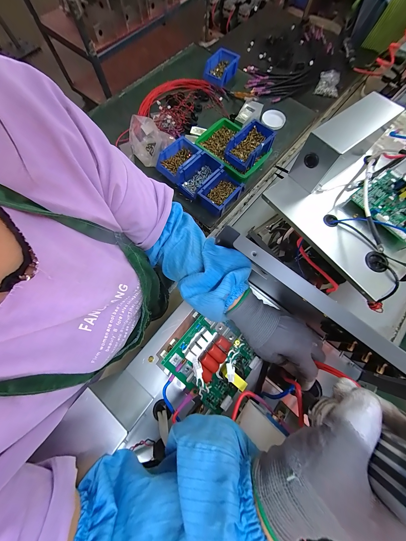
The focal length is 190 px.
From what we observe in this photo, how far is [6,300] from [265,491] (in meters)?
0.244

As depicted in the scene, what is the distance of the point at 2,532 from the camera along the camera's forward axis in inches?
5.59

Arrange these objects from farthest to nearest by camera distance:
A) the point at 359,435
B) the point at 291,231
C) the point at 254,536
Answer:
the point at 291,231 → the point at 254,536 → the point at 359,435

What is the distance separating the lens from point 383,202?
0.403 metres

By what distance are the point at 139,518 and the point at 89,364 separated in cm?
13.3

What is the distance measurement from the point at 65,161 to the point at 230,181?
0.646 m

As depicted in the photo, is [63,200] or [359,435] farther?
[63,200]

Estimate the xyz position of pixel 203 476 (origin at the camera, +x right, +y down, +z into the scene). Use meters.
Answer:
(0.000, 0.169, 0.174)

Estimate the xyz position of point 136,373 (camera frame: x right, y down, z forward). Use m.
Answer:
(-0.115, 0.172, 0.342)

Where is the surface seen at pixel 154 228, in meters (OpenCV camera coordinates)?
(-0.069, -0.061, 0.267)

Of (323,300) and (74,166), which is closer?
(74,166)

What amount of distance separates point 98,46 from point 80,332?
2.037 m

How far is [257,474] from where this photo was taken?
174mm

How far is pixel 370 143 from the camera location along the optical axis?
45.6 cm

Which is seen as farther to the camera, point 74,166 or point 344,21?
point 344,21

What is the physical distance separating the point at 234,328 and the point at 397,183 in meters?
0.458

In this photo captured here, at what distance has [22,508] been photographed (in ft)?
0.509

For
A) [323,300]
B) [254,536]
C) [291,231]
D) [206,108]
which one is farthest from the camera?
[206,108]

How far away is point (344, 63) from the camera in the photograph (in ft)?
3.069

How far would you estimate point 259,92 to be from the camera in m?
0.860

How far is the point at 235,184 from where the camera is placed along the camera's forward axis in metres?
0.706

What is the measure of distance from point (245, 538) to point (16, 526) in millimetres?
164

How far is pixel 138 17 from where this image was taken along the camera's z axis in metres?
1.268
